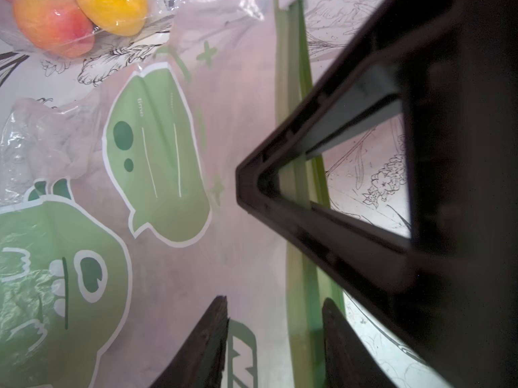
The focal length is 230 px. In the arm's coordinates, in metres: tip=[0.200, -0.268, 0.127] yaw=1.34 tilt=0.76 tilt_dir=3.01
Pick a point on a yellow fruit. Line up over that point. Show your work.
Yellow fruit: at (113, 5)
Spot straight below the gripper: (286, 279)
Offset right in the image ≈ -0.180 m
Offset up in the image ≈ 0.266 m
Image right, in the arm's axes = (cos(yaw), sin(yaw)) = (cos(1.34), sin(1.34)) = (0.229, 0.973)
Image up, in the arm's axes = (-sin(yaw), cos(yaw)) = (-0.973, 0.229)
Move = offset right × image right + offset up × image up = -0.180 × (0.229, 0.973) + 0.266 × (-0.973, 0.229) = (-0.300, -0.114) m
Target = tip + move = (0.200, -0.268) + (-0.300, -0.114) = (-0.100, -0.382) m
Distance to move = √((-0.300)² + (-0.114)²) = 0.321 m
Already lined up (within 0.02 m)? 0.321 ≥ 0.02, so no
